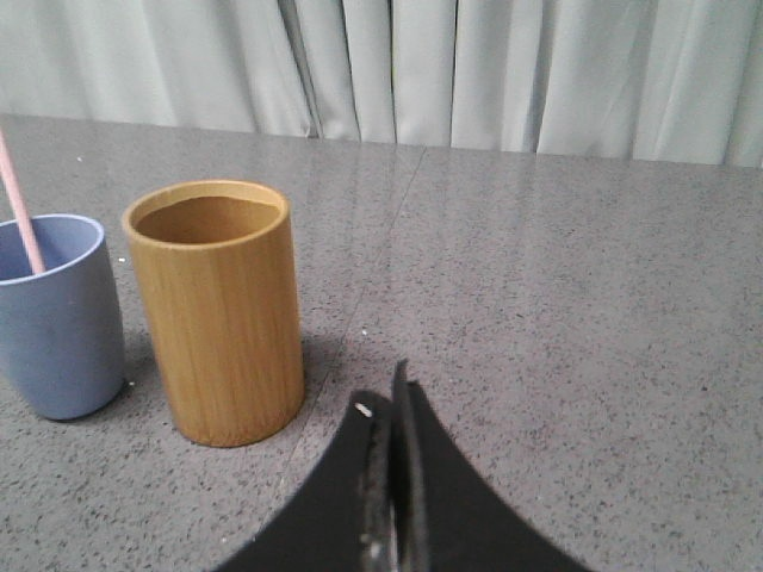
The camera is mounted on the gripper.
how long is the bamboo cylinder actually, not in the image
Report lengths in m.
It comes to about 0.149 meters.
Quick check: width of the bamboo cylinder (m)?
That'd be about 0.077 meters.
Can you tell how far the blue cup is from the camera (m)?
It's about 0.316 meters away.
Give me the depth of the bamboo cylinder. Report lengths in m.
It's about 0.305 meters away.
